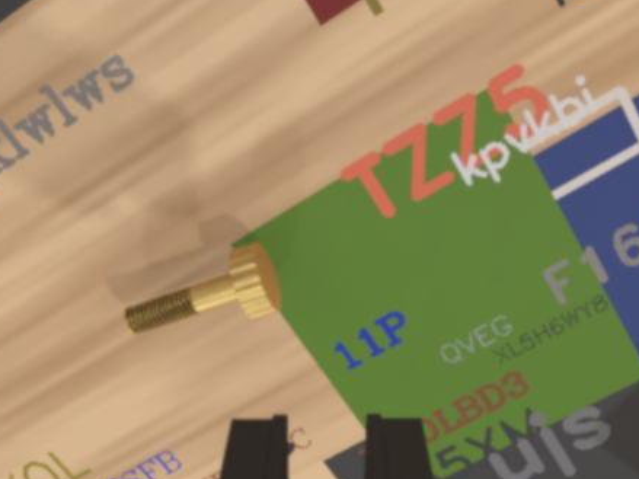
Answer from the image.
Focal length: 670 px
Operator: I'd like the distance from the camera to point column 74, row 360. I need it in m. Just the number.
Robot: 0.148
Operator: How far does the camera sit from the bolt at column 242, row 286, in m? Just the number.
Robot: 0.125
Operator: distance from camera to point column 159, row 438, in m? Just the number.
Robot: 0.154
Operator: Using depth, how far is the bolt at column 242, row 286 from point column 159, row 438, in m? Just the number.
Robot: 0.052
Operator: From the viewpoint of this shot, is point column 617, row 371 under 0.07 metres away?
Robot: no
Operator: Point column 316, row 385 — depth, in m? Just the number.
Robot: 0.148
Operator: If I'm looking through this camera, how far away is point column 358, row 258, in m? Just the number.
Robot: 0.137
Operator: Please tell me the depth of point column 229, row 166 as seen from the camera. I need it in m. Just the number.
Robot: 0.132
